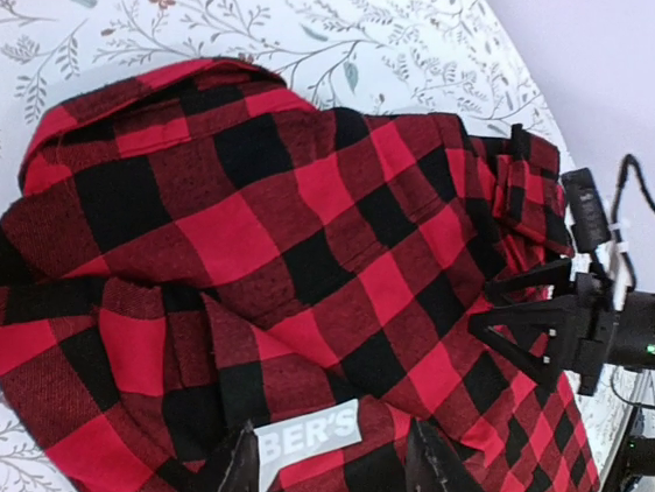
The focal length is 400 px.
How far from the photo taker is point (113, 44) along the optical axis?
19.8 cm

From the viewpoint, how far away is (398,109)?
12.34 inches

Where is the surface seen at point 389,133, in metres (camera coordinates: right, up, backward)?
(0.046, 0.084, -0.286)

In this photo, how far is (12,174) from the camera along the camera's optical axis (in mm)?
157

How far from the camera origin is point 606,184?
521 mm

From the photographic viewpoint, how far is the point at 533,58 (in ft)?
1.747

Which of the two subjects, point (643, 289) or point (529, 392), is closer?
point (529, 392)

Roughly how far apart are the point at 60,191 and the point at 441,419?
0.271 m

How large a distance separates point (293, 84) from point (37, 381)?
0.236 meters

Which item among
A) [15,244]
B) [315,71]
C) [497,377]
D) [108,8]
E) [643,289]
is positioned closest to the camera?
[15,244]

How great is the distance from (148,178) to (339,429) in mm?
162

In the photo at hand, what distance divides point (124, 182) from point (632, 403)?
2.413 feet

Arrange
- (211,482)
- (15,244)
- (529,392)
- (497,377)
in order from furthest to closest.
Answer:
1. (529,392)
2. (497,377)
3. (15,244)
4. (211,482)

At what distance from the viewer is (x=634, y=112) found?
44.5 centimetres

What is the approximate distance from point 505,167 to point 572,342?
20.1 centimetres

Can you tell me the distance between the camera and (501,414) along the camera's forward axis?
287 mm

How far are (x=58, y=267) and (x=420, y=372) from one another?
0.227 metres

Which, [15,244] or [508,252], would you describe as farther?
[508,252]

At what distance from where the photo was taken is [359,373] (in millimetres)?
234

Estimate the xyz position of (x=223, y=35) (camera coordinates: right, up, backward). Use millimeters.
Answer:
(-72, 144, -240)

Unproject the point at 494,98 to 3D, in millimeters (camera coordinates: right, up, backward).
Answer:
(195, 171, -414)

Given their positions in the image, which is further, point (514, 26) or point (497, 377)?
point (514, 26)

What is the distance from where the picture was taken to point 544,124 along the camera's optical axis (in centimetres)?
48.1
